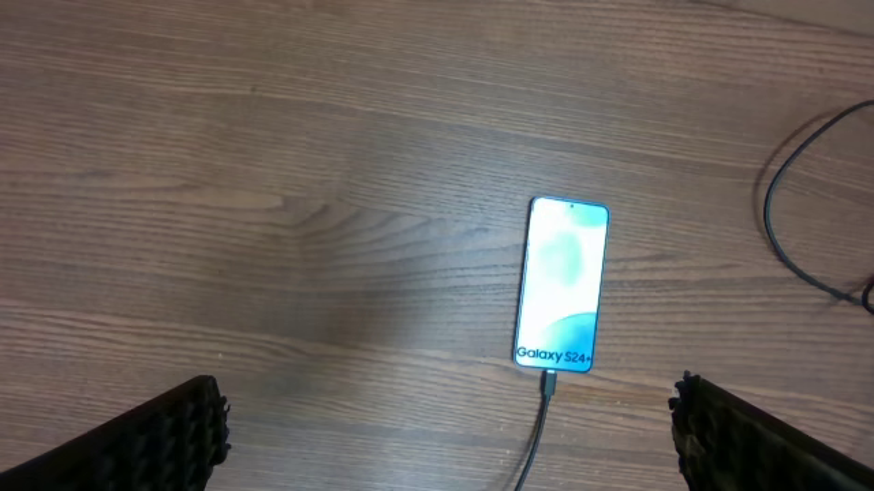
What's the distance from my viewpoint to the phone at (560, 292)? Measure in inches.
Estimated at 16.2 inches.

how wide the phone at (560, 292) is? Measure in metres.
Maybe 0.075 metres.

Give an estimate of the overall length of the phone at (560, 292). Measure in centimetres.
Maybe 15.6 centimetres.

